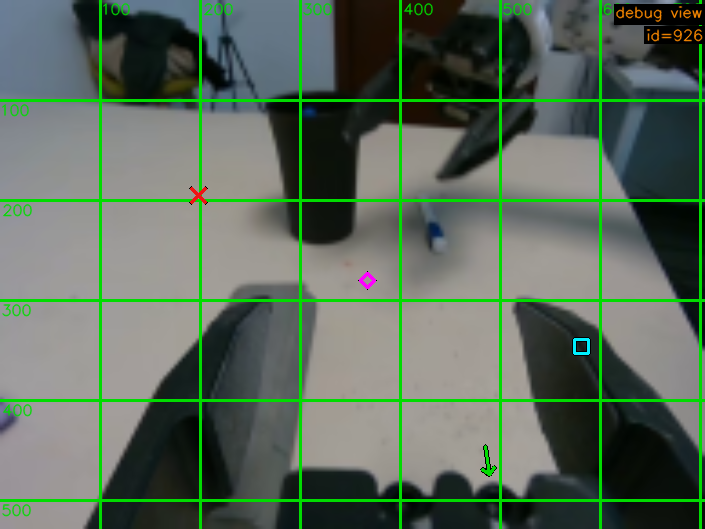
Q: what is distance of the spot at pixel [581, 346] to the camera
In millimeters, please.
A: 89
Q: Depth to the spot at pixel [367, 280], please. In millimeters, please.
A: 338
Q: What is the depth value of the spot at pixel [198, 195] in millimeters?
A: 478
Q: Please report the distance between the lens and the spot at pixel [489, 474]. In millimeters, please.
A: 203
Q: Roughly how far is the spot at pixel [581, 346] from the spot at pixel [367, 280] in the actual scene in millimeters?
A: 251
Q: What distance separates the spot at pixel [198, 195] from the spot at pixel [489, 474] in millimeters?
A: 402
